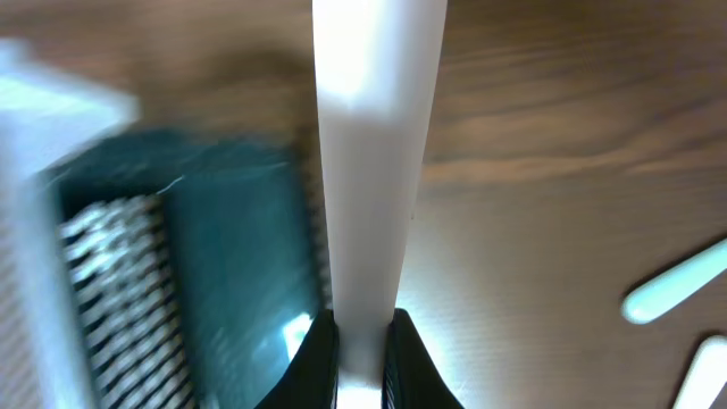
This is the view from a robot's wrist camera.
1. What depth would a depth sensor at the camera report for the surface at (x=106, y=224)?
(A) 21.1 centimetres
(B) 34.2 centimetres
A
2. Which is further off, the surface at (x=217, y=168) or the surface at (x=105, y=315)?
(A) the surface at (x=217, y=168)
(B) the surface at (x=105, y=315)
A
3. Guess how far the surface at (x=507, y=361) is from the lens.
(A) 25.8 centimetres
(B) 40.1 centimetres
(C) 16.6 centimetres
A
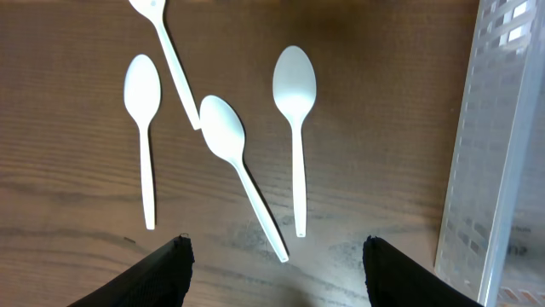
4. What depth would a depth sensor at the camera report for the surface at (x=25, y=149)?
(A) 28.9 centimetres
(B) 16.7 centimetres
(C) 50.1 centimetres
(D) 9.7 centimetres
A
5. Guess how far the surface at (x=65, y=139) is from the lens.
(A) 56.2 centimetres
(B) 28.1 centimetres
(C) 112.6 centimetres
B
